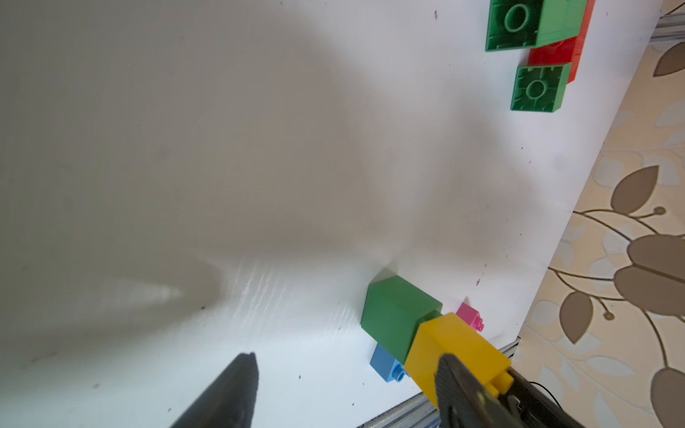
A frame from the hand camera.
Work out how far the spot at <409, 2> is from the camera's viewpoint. The distance from the camera to the spot at <409, 2> comes out to 123 mm.
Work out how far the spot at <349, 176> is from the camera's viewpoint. The distance from the camera to the spot at <349, 176> comes out to 132 mm.
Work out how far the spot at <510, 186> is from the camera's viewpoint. The distance from the camera to the spot at <510, 186> comes out to 280 mm.
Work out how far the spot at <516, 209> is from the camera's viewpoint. The distance from the camera to the spot at <516, 209> comes out to 315 mm.
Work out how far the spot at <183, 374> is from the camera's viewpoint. The distance from the camera to the spot at <183, 374> comes out to 109 mm.
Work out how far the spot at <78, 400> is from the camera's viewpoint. The distance from the camera to the spot at <78, 400> comes out to 89 mm.
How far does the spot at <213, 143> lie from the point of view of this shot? The spot at <213, 143> sits 90 mm from the camera.
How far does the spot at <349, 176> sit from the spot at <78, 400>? From the spot at <78, 400> to the spot at <349, 176> it is 128 mm.
